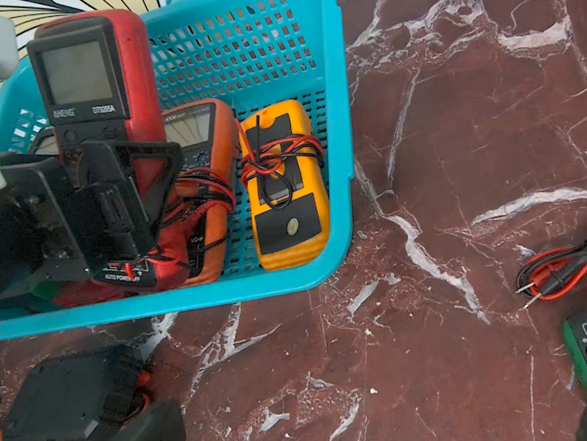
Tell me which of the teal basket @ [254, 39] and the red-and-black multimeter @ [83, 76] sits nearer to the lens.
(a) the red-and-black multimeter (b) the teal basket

a

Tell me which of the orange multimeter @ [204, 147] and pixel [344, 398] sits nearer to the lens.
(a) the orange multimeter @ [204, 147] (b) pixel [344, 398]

b

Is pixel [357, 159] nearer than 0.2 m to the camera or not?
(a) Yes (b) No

b

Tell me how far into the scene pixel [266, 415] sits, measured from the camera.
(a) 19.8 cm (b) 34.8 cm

b

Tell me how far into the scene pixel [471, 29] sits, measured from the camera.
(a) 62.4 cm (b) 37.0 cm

b

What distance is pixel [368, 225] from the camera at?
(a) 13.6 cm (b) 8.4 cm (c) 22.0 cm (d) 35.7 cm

d

